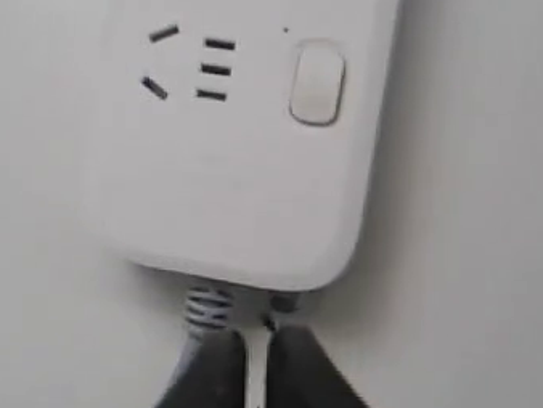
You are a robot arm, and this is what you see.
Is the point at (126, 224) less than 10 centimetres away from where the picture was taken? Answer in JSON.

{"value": false}

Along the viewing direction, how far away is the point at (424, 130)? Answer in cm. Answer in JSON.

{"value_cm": 21.0}

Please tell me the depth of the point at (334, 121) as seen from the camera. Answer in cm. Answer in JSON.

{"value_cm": 18.4}

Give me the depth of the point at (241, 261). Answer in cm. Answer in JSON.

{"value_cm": 18.3}

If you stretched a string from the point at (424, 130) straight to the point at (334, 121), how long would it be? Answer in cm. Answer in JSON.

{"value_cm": 3.6}

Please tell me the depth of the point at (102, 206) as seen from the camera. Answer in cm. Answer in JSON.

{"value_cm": 18.8}

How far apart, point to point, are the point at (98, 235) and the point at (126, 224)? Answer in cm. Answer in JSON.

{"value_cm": 0.8}

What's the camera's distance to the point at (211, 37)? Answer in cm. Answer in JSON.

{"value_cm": 18.9}

